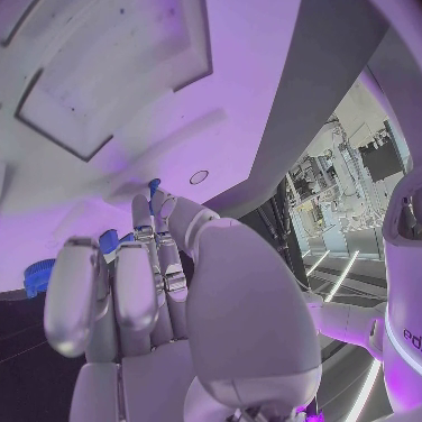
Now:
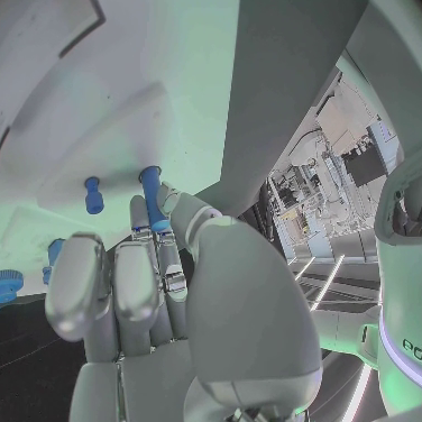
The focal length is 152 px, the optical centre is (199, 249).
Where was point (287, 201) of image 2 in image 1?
[303, 192]
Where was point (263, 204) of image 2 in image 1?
[281, 197]
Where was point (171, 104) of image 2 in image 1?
[225, 124]
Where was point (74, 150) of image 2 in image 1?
[145, 157]
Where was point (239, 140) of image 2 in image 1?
[269, 147]
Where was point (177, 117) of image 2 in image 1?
[228, 133]
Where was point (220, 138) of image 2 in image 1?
[255, 147]
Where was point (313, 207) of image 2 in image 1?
[329, 199]
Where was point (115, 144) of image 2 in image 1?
[178, 153]
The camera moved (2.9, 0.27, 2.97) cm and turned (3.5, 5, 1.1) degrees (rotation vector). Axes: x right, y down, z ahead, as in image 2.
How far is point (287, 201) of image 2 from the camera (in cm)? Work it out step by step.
In image 1: (303, 192)
Lens distortion: too large to triangulate
Estimated depth ~ 320.7 cm
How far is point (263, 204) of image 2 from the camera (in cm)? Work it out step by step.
In image 1: (281, 197)
Lens distortion: too large to triangulate
Estimated depth ~ 62.0 cm
